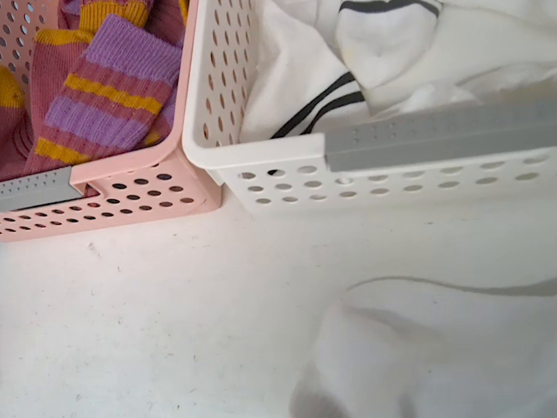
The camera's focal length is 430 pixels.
**how much farther is the point at (104, 57) compared to the point at (315, 266)
1. 4.7 centimetres
2. 2.9 centimetres
3. 1.8 centimetres**
1. 4.7 centimetres

**Camera-to-point at (29, 229) range?
1. 110.9 centimetres
2. 28.3 centimetres
3. 219.4 centimetres
4. 56.1 centimetres**
2. 28.3 centimetres

**I need to know: is the point at (361, 132) nearer the camera than the point at (139, 342) is?
1. Yes
2. No**
1. Yes

**From the camera, how far is the point at (245, 155)?
1. 28.1 centimetres
2. 42.1 centimetres
3. 18.8 centimetres
4. 12.5 centimetres**
3. 18.8 centimetres

**Depth reading at the point at (351, 106)?
1. 41.2 centimetres
2. 26.7 centimetres**
2. 26.7 centimetres

